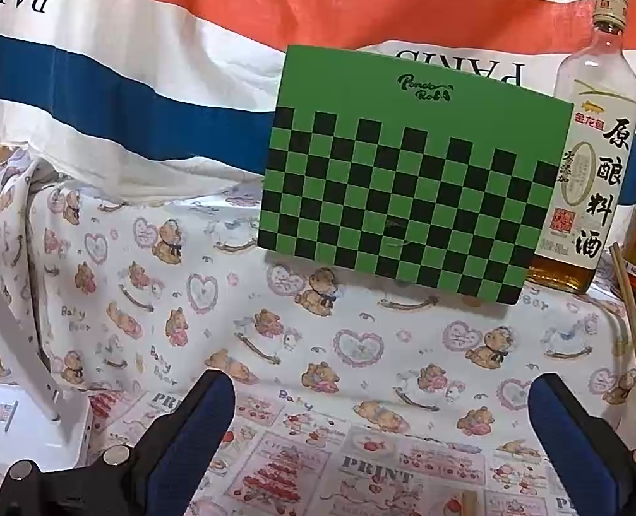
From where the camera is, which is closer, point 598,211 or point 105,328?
point 598,211

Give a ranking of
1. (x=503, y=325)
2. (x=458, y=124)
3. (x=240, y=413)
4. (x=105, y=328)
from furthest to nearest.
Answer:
(x=105, y=328)
(x=240, y=413)
(x=503, y=325)
(x=458, y=124)

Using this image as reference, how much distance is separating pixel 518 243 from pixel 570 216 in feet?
0.248

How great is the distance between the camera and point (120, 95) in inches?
11.35

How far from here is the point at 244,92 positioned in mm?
299

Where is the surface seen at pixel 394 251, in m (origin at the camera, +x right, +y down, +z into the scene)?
(0.046, -0.004, 0.233)

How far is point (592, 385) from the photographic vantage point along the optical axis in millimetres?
242

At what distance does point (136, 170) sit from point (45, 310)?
0.189 meters

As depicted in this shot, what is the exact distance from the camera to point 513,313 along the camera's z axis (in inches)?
9.62

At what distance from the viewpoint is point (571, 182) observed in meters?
0.235

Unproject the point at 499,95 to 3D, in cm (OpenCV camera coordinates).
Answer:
(9.8, -9.2, 18.6)

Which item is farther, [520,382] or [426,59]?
[426,59]

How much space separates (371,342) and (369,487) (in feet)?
0.354

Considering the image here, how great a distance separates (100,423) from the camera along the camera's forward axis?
0.265 m

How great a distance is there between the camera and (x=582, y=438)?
66 millimetres

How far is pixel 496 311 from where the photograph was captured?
0.247 metres

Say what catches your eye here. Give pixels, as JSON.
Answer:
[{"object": "white desk lamp", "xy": [11, 416]}]

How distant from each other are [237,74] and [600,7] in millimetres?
301
